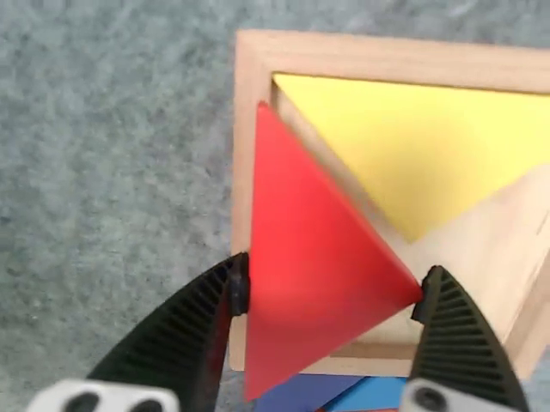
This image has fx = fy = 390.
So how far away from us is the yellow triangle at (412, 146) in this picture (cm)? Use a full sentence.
In camera coordinates, the yellow triangle at (412, 146) has a depth of 11.6 centimeters.
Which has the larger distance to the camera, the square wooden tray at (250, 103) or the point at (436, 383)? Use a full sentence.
For the square wooden tray at (250, 103) versus the point at (436, 383), the deeper object is the square wooden tray at (250, 103).
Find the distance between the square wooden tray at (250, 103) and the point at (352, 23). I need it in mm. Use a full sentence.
From the square wooden tray at (250, 103) to the point at (352, 23) it is 35 millimeters.
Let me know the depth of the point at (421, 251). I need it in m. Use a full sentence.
From the lens, the point at (421, 251) is about 0.143 meters away.
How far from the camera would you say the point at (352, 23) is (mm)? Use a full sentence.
The depth of the point at (352, 23) is 106 millimeters.
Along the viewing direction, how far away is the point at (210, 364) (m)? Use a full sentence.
Seen from the camera, the point at (210, 364) lies at a depth of 0.089 meters.
